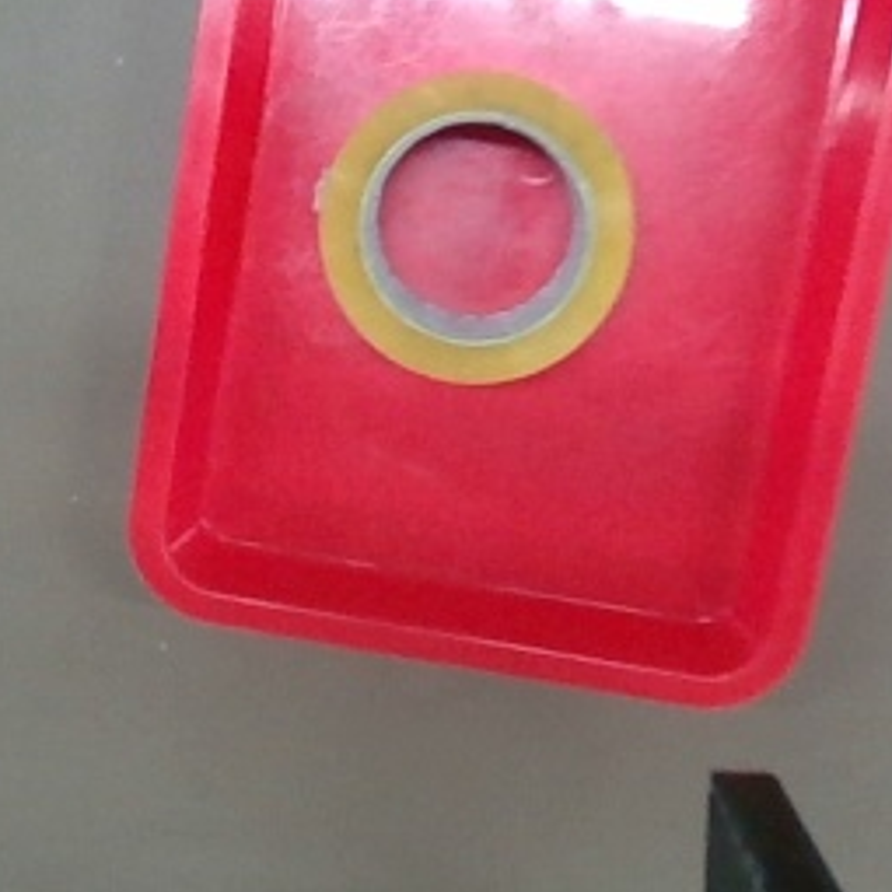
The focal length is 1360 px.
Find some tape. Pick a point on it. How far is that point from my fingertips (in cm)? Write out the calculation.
Where the fingertips would meet: at (322, 802), depth ~ 16.4 cm
Tape: at (477, 222), depth ~ 53.3 cm
Forward = object depth - fingertip depth = 53.3 - 16.4 = 36.9 cm
Right of the fingertips ~ 3.7 cm
Down from the fingertips ~ -9.4 cm
Straight-line distance = sqrt(forward**2 + right**2 + down**2) = sqrt(36.9**2 + 3.7**2 + (-9.4)**2) = 38.3 cm
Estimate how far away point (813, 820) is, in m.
0.56
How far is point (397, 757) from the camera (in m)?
0.56
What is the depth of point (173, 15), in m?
0.53
